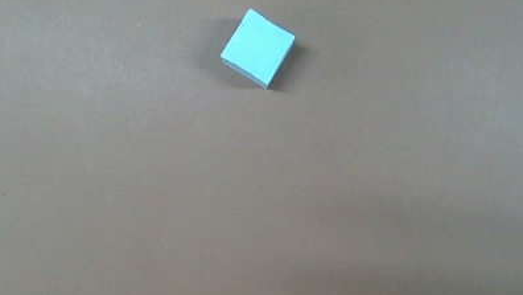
the blue block span across: 61mm
the blue block camera distance: 549mm
